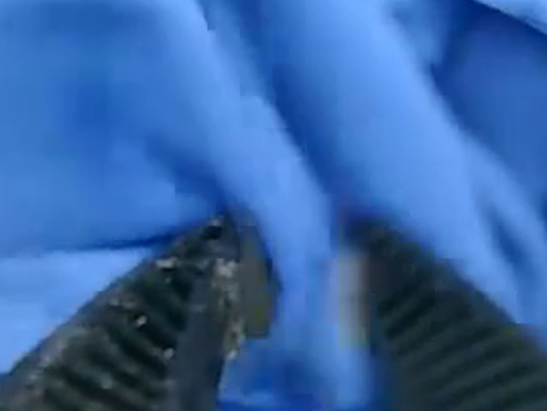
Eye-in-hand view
Prompt: Between pixel (501, 334) and pixel (287, 3), which is at greater depth?
Response: pixel (287, 3)

Prompt: Need depth of pixel (19, 375) from the camera. Report lengths in centimetres.
Response: 10

Prompt: Camera distance of pixel (346, 163)? Report lengths in centimetres.
Response: 14

Prompt: What distance separates pixel (224, 182) from the camera? Report lengths in centimetres.
Response: 14

Prompt: Estimate how far from the lens pixel (405, 74) is. Report lengths in centimetres.
Response: 14

Prompt: For this image, determine the depth of pixel (371, 141). Report lengths in centimetres.
Response: 14

Prompt: Estimate the real-world distance between pixel (405, 74) and pixel (224, 182). Report lengths in centimetres.
Response: 3

